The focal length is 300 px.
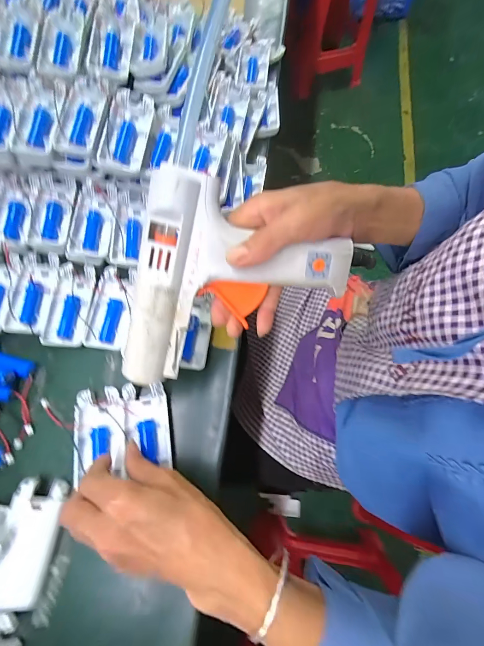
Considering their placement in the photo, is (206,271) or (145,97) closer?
(206,271)

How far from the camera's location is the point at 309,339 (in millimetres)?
531

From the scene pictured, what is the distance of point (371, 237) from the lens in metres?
0.280

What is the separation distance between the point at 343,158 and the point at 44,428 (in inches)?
60.08

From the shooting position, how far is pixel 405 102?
1399mm

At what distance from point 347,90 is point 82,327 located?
1.774m

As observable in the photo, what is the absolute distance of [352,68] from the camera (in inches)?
54.92

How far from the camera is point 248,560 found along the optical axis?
20.6 centimetres

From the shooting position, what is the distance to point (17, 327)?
32.3cm

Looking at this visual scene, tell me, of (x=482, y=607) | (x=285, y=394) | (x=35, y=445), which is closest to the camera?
(x=482, y=607)

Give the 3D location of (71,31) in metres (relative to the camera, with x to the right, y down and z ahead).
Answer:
(-0.207, -0.354, 0.364)

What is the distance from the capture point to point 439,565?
0.713ft

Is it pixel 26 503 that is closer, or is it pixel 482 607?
pixel 482 607

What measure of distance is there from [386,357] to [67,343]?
332 millimetres

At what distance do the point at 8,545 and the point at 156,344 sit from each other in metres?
0.211

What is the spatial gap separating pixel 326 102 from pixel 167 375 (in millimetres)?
1706

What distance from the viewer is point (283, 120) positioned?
57.29 inches

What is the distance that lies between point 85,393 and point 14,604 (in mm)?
171

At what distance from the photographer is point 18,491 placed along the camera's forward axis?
0.878ft

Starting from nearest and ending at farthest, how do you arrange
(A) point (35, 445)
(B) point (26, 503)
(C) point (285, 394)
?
(B) point (26, 503) → (A) point (35, 445) → (C) point (285, 394)

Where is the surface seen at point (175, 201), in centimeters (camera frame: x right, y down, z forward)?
(-4.6, -8.4, 20.7)

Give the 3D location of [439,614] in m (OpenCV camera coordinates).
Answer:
(0.129, 0.190, 0.195)

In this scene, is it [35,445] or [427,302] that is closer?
[427,302]
